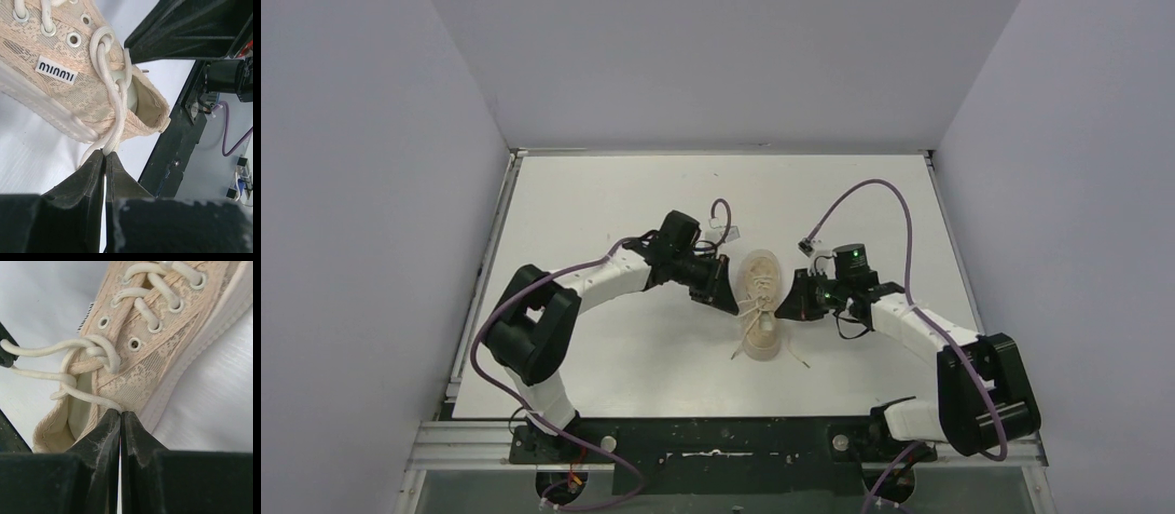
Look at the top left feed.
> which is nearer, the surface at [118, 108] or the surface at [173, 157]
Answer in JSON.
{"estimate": "surface at [118, 108]"}
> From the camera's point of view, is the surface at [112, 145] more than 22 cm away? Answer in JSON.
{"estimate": false}
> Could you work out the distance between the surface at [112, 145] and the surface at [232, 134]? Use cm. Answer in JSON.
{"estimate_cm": 63.2}
